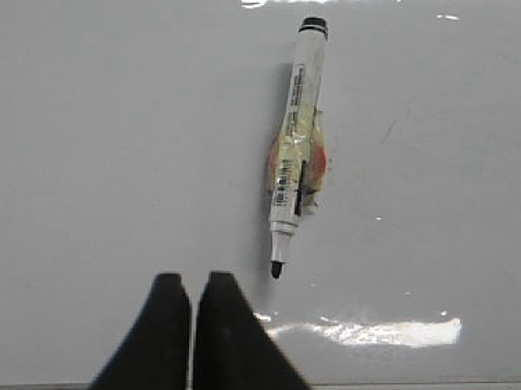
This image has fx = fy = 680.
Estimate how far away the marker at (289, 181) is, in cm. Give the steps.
Physical span ≈ 13.9 cm
Edges: (276, 276), (312, 17)
Span in the image = √((312 - 276)² + (276 - 17)²) = 261 px
Distance = focal length · physical span / span in the image = 680 · 13.9 / 261 = 36.2 cm
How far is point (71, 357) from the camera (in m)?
0.324
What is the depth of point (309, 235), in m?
0.348
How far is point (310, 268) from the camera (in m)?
0.342
